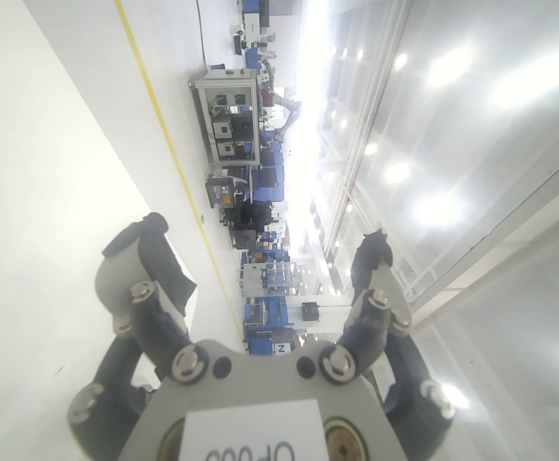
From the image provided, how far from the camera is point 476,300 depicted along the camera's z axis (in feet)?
13.567

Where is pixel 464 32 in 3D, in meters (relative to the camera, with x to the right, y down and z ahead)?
(3.285, -3.292, 3.271)

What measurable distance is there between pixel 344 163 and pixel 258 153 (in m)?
4.080

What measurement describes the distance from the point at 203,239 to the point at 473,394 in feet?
20.110

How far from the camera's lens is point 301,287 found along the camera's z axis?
7642mm

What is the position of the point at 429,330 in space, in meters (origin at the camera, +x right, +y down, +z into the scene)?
(4.250, 2.689, 5.157)

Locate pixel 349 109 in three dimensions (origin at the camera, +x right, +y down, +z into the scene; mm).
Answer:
(2494, -3682, 6020)

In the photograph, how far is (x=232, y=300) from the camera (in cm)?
494.0

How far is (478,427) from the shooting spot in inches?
147.51

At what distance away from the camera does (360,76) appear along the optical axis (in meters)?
5.465

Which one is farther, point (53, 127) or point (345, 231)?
point (345, 231)

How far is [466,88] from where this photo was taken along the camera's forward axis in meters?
3.350

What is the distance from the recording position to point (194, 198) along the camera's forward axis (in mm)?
2728

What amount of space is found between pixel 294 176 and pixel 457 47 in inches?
151.79

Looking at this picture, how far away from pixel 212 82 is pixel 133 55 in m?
1.331

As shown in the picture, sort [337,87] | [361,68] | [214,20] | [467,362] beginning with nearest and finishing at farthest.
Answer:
1. [214,20]
2. [467,362]
3. [361,68]
4. [337,87]

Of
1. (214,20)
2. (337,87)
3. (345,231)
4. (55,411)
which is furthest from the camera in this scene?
(345,231)

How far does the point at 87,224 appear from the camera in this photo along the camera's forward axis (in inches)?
14.65

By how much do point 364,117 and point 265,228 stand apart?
13.492ft

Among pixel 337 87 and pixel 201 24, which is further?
pixel 337 87

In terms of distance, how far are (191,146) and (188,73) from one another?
0.949 m

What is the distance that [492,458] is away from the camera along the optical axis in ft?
11.429
